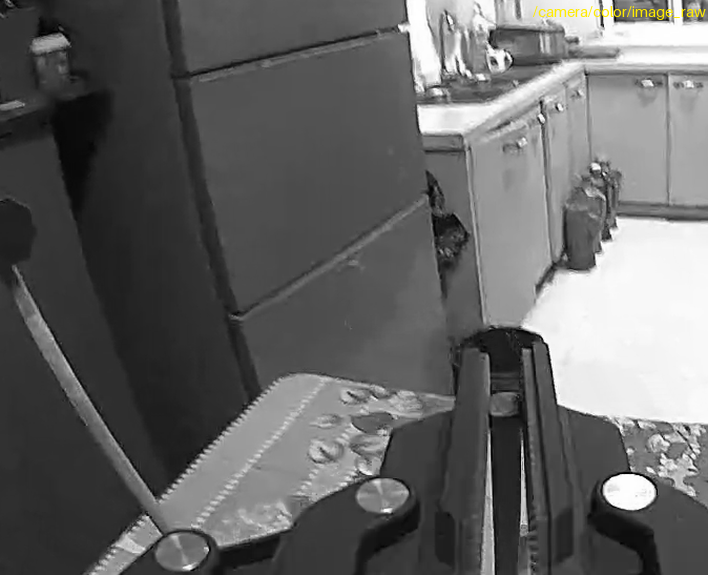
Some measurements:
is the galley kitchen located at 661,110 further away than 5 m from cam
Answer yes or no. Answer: No
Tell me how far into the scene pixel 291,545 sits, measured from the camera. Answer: Roughly 0.076 m
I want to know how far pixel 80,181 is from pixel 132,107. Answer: Roughly 0.247 m
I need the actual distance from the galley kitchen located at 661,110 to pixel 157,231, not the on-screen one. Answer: Roughly 2.503 m
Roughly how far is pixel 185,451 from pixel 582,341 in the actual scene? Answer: Roughly 1.451 m
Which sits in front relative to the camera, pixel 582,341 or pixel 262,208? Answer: Pixel 262,208
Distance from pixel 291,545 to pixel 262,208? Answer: Roughly 0.912 m
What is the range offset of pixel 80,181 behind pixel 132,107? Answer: Roughly 0.170 m
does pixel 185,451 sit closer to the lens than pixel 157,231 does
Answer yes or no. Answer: No
